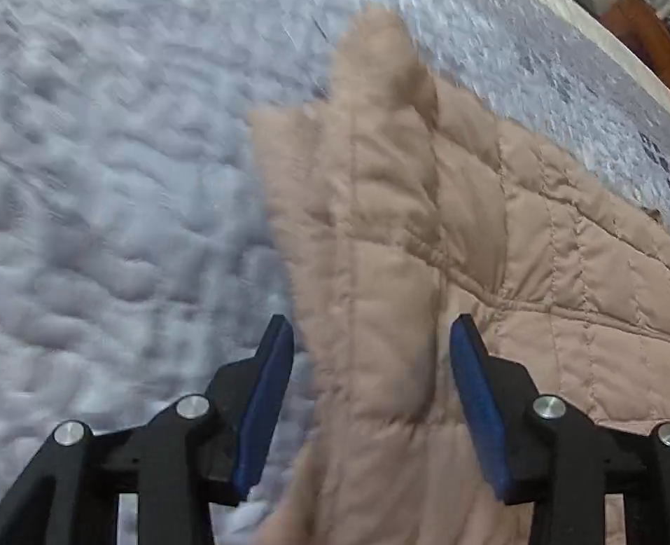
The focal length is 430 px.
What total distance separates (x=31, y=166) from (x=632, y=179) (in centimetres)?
50.3

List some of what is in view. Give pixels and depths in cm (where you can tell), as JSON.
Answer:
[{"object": "grey quilted bedspread", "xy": [21, 183], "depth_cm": 14.8}, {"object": "tan quilted jacket", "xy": [511, 295]}]

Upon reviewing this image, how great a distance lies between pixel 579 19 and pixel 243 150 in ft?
2.271

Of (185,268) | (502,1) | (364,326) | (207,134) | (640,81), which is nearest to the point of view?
(364,326)

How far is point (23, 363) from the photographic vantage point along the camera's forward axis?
0.424ft

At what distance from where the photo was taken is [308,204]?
0.145m

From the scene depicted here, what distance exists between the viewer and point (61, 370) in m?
0.135

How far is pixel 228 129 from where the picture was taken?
198 mm

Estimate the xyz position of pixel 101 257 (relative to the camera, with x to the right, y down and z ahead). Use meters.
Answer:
(-0.094, -0.004, 0.155)

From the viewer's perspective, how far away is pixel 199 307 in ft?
0.543

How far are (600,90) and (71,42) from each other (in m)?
0.554

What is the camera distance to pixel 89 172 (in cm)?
16.3

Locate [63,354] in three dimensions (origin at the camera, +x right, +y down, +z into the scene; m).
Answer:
(-0.102, 0.033, 0.137)

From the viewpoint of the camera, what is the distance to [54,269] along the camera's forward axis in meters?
0.145

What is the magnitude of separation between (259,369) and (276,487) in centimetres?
7.5

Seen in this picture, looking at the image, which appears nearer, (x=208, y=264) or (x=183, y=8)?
(x=208, y=264)

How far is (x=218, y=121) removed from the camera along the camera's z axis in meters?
0.197

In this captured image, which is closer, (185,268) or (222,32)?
(185,268)
